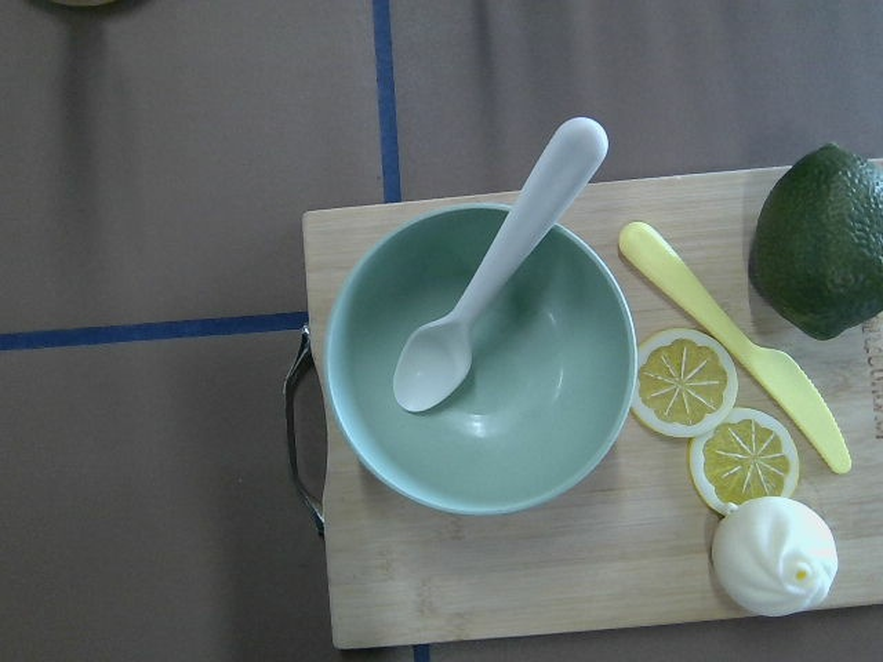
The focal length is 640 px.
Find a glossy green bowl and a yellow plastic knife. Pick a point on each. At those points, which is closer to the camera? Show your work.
Glossy green bowl: pixel (534, 417), depth ≈ 31.5 cm
Yellow plastic knife: pixel (649, 251), depth ≈ 34.7 cm
Compare the depths: 31.5 < 34.7
Closer to the camera: glossy green bowl
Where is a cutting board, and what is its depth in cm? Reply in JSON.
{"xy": [611, 555], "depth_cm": 33.9}
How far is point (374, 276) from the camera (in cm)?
29.4
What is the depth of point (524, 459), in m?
0.300
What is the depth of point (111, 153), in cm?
37.7
